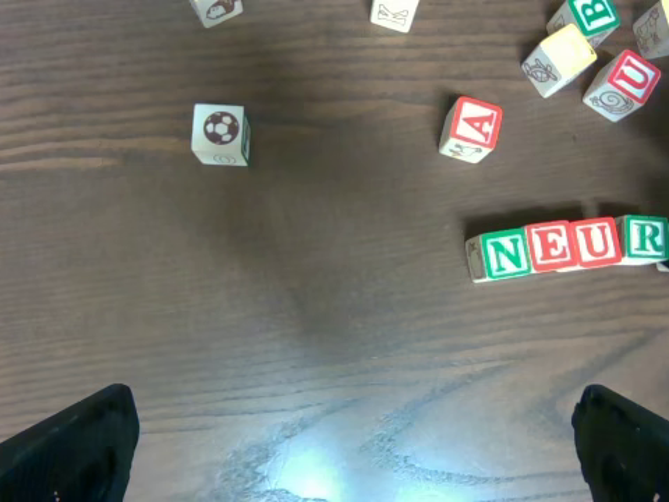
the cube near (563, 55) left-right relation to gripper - right
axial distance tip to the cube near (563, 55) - 25.5 cm
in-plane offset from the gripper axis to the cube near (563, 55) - 14.1 cm right / 5.8 cm up
